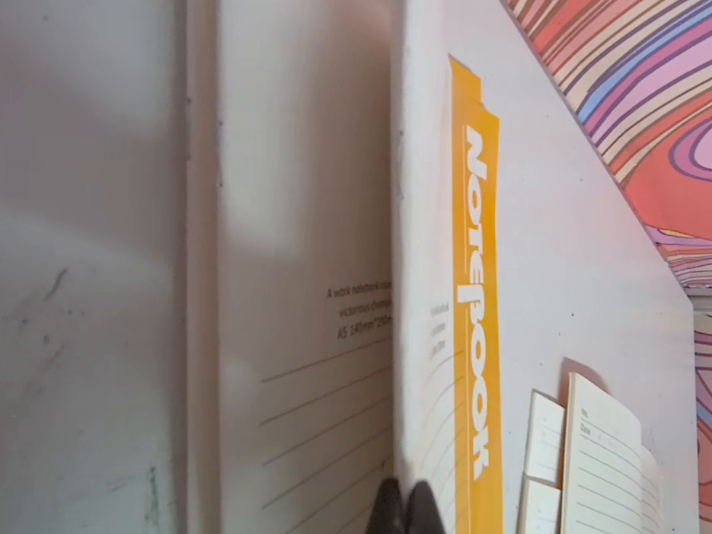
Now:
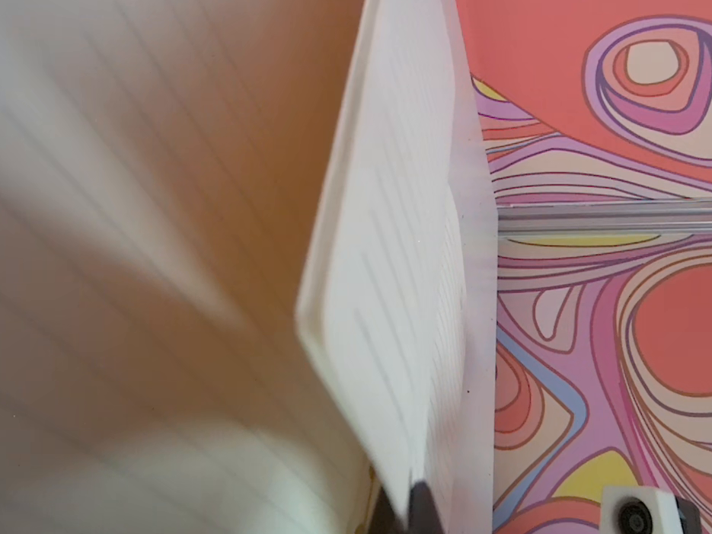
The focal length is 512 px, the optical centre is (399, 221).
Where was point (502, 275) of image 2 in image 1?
[699, 351]
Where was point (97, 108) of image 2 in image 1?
out of view
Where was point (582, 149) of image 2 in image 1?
out of view
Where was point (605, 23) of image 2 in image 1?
out of view
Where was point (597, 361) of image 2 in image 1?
out of view
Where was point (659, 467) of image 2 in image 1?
out of view
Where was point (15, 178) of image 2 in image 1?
out of view
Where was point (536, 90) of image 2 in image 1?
out of view
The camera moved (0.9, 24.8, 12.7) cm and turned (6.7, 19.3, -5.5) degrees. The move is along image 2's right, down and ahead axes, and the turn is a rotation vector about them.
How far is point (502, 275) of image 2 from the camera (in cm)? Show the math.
Same point in image 1: (699, 351)
Lens distortion: small, but non-square pixels can throw off triangulation
Depth by eye ≈ 75.2 cm
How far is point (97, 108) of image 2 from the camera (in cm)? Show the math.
Same point in image 1: out of view, so can't triangulate
Depth by eye ≈ 7.3 cm
